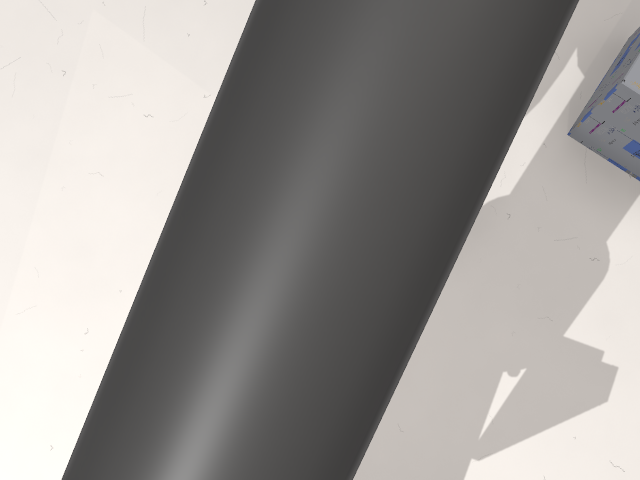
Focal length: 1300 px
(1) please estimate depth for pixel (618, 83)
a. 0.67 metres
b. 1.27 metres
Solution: a.
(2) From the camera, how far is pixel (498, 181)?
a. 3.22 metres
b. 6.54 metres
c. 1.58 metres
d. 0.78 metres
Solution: d.
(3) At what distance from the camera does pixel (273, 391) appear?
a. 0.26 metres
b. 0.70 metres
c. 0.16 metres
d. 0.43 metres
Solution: a.
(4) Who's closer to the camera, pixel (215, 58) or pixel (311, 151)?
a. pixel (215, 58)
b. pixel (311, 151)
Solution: b.
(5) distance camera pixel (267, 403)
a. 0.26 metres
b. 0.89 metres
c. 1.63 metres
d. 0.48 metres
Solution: a.
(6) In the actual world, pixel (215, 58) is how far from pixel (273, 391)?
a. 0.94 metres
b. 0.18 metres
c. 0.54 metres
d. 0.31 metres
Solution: c.
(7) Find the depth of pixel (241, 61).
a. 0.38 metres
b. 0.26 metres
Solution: b.
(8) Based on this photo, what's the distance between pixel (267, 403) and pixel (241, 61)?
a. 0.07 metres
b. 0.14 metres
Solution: a.
